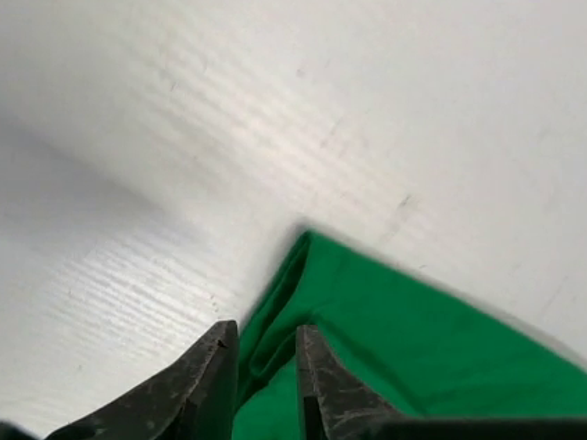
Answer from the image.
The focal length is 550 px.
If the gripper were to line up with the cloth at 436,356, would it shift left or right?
right
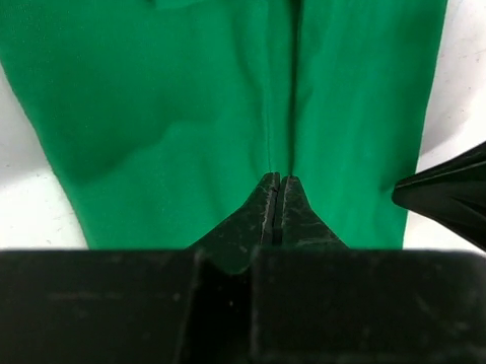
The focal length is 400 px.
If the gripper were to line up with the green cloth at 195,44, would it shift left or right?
left
